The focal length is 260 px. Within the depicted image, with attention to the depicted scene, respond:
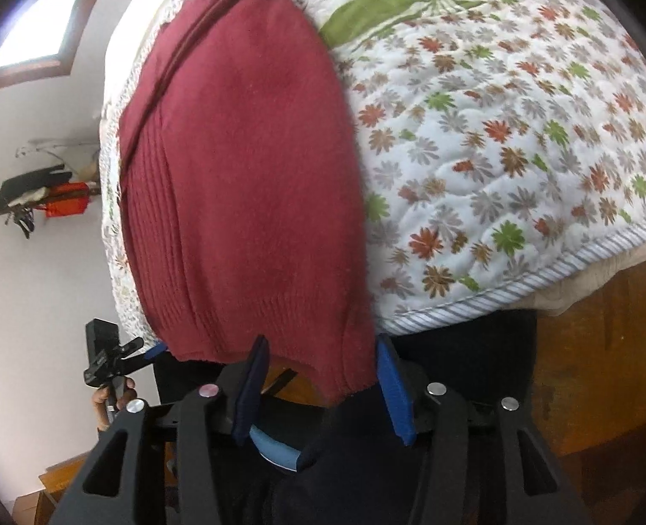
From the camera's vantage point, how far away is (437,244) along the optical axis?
0.153 meters

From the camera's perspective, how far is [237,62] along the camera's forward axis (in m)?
0.168

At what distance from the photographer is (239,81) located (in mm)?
174

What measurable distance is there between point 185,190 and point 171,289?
0.454ft

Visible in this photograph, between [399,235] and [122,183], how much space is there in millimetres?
508

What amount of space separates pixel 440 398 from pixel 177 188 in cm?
29.9

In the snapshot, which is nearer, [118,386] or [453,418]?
[453,418]

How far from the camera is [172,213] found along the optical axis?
0.265 metres

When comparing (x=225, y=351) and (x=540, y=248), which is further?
(x=225, y=351)

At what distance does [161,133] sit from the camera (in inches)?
10.47

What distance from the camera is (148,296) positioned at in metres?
0.364

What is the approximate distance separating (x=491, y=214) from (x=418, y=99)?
0.321ft

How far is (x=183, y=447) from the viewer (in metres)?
0.048

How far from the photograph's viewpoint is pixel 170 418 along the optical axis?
0.063 metres

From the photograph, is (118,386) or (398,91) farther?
(118,386)

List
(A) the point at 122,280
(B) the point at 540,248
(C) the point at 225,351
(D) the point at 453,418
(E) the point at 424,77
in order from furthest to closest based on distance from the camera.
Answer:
(A) the point at 122,280 > (C) the point at 225,351 > (E) the point at 424,77 > (B) the point at 540,248 > (D) the point at 453,418

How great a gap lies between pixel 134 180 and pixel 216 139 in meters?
0.279

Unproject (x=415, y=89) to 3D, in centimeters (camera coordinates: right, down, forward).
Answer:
(7.0, -13.1, 15.5)

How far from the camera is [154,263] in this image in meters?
0.324

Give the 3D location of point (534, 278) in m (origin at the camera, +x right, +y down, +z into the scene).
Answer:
(0.134, 0.008, 0.125)

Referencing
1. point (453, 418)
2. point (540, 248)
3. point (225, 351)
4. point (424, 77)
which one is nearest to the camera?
point (453, 418)

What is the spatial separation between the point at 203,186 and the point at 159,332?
0.967ft

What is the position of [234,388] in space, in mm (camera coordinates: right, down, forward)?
(-32, 45, 81)
